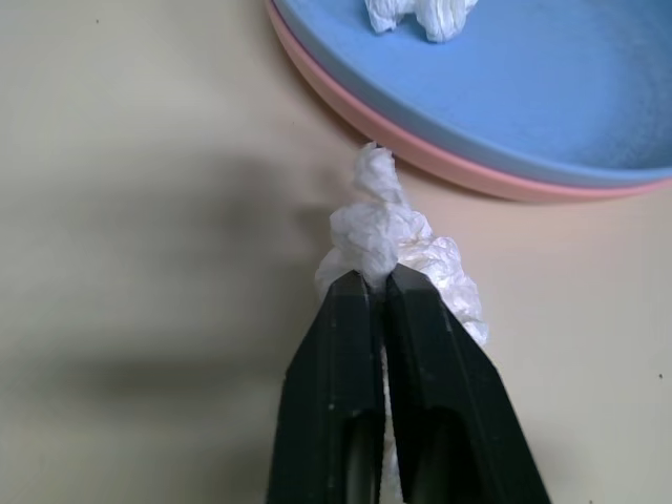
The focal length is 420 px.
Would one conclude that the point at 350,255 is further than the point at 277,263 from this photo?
No

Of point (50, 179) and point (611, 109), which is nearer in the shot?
point (50, 179)

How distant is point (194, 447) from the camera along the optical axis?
101 mm

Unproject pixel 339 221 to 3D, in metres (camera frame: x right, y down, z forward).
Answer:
(0.002, -0.006, 0.093)

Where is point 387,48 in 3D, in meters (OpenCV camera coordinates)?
(0.021, -0.076, 0.157)

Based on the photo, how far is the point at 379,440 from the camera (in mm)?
62

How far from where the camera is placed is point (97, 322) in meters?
0.112

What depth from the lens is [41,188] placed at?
0.410ft

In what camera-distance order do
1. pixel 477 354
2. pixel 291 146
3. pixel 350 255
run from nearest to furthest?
pixel 477 354 < pixel 350 255 < pixel 291 146

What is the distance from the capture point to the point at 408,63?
6.15 inches

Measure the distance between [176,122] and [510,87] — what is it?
0.418ft

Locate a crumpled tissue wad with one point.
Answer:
(403, 253)

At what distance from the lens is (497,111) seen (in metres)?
0.156

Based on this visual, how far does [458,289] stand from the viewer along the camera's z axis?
0.107 m

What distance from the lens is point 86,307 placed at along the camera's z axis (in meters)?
0.113

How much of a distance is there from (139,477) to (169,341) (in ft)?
0.108

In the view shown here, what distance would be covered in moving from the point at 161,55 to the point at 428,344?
148 millimetres

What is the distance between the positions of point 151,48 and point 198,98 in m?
0.029
